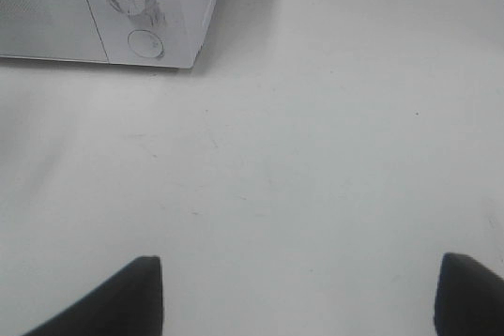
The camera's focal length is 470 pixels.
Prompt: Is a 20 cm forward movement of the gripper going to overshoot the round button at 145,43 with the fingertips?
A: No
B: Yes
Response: A: No

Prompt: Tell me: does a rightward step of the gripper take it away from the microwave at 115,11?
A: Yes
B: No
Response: A: Yes

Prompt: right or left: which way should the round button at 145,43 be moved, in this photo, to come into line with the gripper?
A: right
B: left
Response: A: right

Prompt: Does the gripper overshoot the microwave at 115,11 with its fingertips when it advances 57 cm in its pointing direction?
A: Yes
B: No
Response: A: Yes

